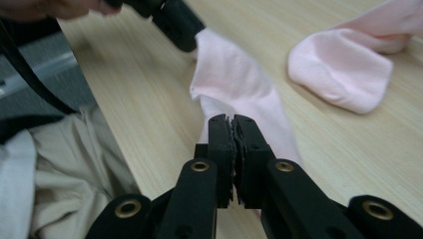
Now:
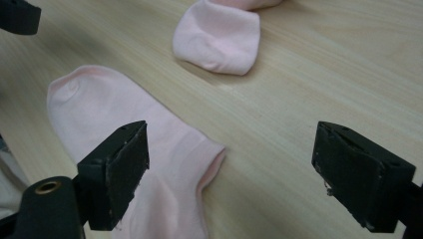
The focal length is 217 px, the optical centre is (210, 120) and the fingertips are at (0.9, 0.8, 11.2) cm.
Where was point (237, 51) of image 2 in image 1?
[356, 88]
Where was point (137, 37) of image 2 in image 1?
[244, 46]
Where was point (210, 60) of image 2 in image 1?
[333, 91]
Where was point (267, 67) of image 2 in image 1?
[384, 112]
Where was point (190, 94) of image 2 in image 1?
[301, 117]
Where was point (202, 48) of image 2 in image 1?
[326, 77]
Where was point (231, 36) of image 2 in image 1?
[352, 73]
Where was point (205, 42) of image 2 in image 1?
[327, 72]
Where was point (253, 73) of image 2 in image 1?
[369, 114]
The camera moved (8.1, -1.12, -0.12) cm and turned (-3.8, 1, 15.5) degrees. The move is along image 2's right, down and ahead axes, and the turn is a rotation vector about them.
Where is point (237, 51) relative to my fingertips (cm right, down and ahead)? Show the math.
Same point in image 1: (356, 88)
Lens distortion: small
With the camera's turn undone = (356, 88) rotated by (3.8, -1, -15.5) degrees = (337, 36)
Shift in x = 337 - 237 = 100 px
Pixels from centre = 337 - 210 = 127 px
Depth = (focal length * move right - pixels from centre * move ahead) / shift = (217 * 8.1 - 127 * (-0.12)) / 100 = (1757.7 - (-15.24)) / 100 = 1772.94 / 100 = 17.7 cm
Right of the camera = (x - centre x) * depth / focal length = (237 - 210) * 17.7 / 217 = 2.2 cm
Down from the camera = (y - centre y) * depth / focal length = (51 - 120) * 17.7 / 217 = -5.6 cm
From the fingertips = (right, down, depth) - fingertips = (2.2, -5.6, 17.7) - (0.9, 0.8, 11.2) = (1.3, -6.4, 6.5) cm
Would the fingertips close on that exact spot? no
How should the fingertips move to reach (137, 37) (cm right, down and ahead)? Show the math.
Same point in image 1: (244, 46)
Lens distortion: small
With the camera's turn undone = (244, 46) rotated by (3.8, -1, -15.5) degrees = (218, 24)
Shift in x = 218 - 137 = 81 px
Pixels from centre = 218 - 210 = 8 px
Depth = (focal length * move right - pixels from centre * move ahead) / shift = (217 * 8.1 - 8 * (-0.12)) / 81 = (1757.7 - (-0.96)) / 81 = 1758.66 / 81 = 21.7 cm
Right of the camera = (x - centre x) * depth / focal length = (137 - 210) * 21.7 / 217 = -7.3 cm
Down from the camera = (y - centre y) * depth / focal length = (37 - 120) * 21.7 / 217 = -8.3 cm
From the fingertips = (right, down, depth) - fingertips = (-7.3, -8.3, 21.7) - (0.9, 0.8, 11.2) = (-8.2, -9.1, 10.5) cm
Would the fingertips close on that exact spot? no
